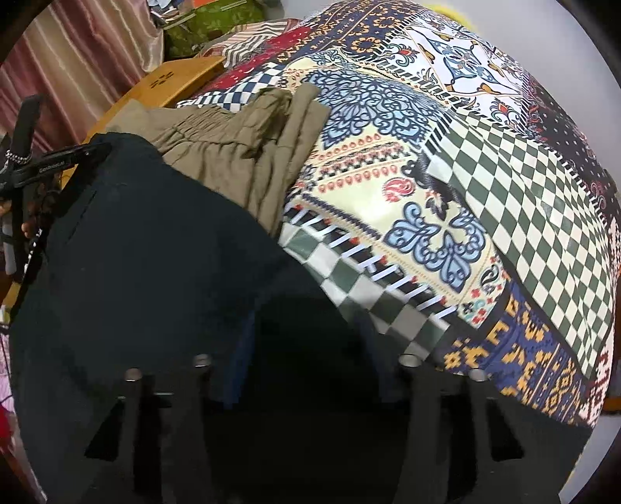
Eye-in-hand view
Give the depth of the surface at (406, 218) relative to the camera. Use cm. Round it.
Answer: 12 cm.
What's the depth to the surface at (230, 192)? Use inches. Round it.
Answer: 5 in.
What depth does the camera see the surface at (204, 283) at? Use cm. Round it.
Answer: 11 cm.
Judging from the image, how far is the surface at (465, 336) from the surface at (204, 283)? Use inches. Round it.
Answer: 5 in.
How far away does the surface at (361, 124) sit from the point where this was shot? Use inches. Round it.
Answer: 5 in.
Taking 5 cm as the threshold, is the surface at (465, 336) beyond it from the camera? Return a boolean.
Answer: True
